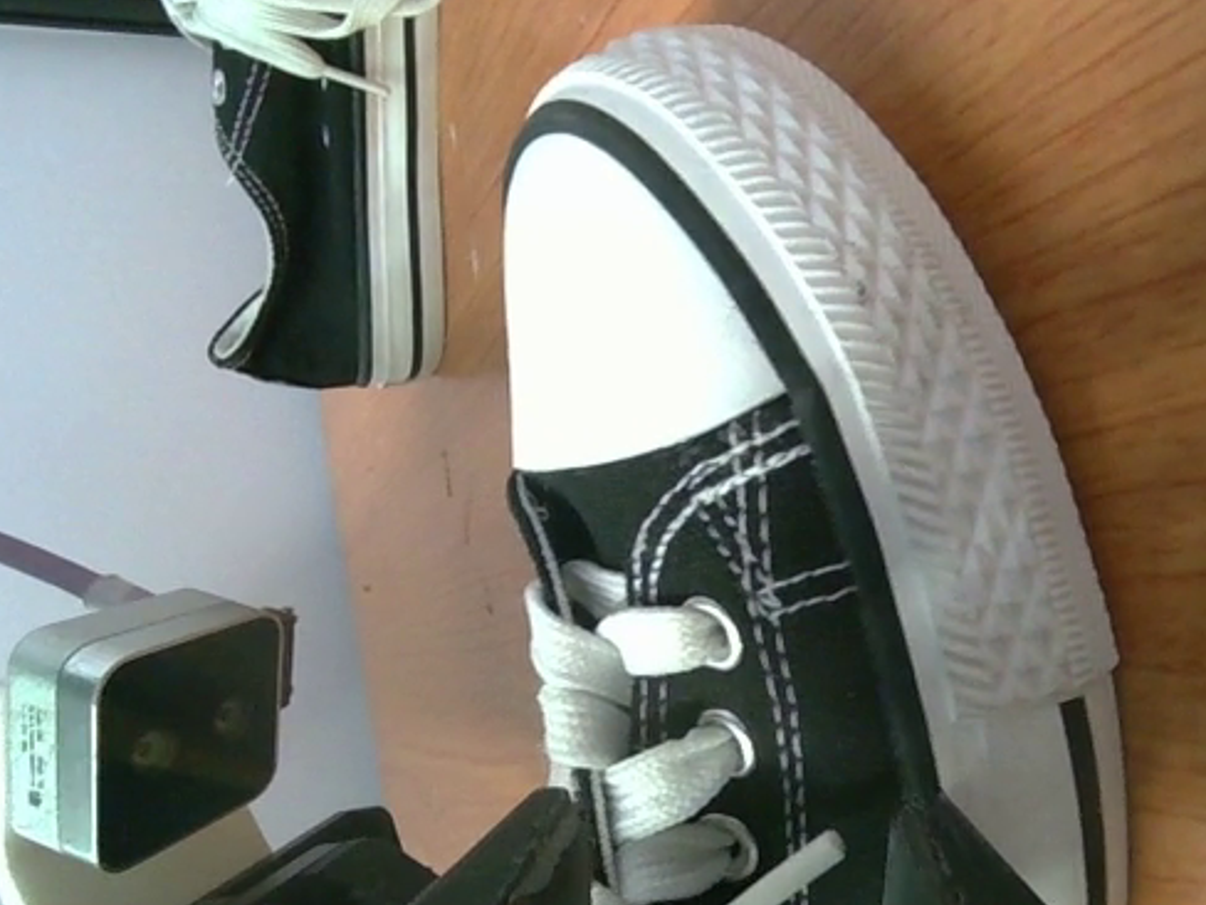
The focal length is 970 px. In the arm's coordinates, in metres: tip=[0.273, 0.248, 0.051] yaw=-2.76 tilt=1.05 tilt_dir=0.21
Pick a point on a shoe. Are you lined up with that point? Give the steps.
Shoe: at (787, 584)
Where the gripper would land, going straight down: (864, 808)
Gap right in the image ≈ -0.010 m
Gap up in the image ≈ 0.023 m
Image right, in the arm's axes = (cos(yaw), sin(yaw)) = (cos(-2.76), sin(-2.76)) = (-0.928, -0.372)
Image up, in the arm's axes = (-sin(yaw), cos(yaw)) = (0.372, -0.928)
Move = gap right * image right + gap up * image up = -0.010 * (-0.928, -0.372) + 0.023 * (0.372, -0.928) = (0.018, -0.018) m
New position = tip + move = (0.273, 0.248) + (0.018, -0.018) = (0.291, 0.230) m
Length of the move = sqrt(0.018^2 + (-0.018)^2) = 0.025 m
Lined up (within 0.02 m)? 0.025 >= 0.02, so no
